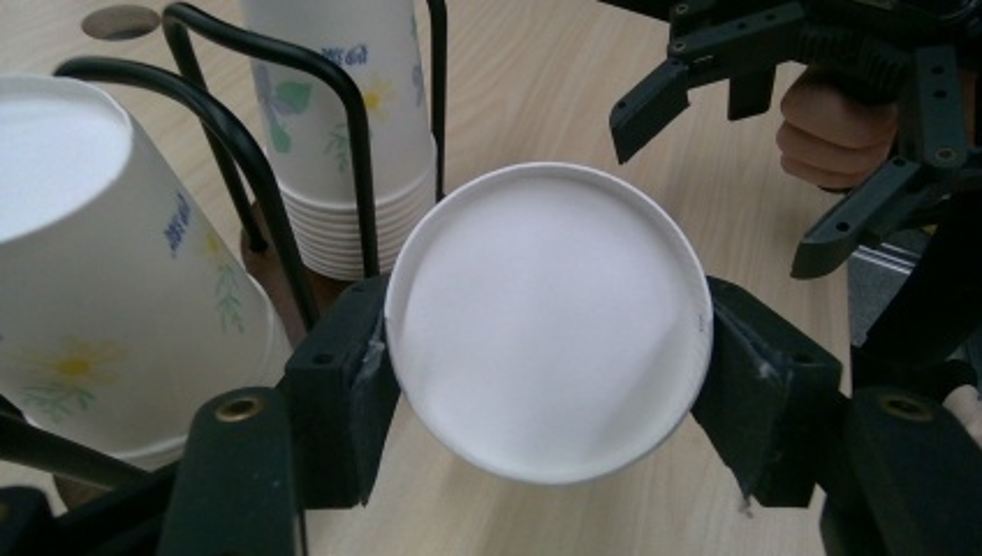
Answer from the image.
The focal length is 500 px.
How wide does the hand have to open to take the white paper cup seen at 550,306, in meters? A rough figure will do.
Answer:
0.05 m
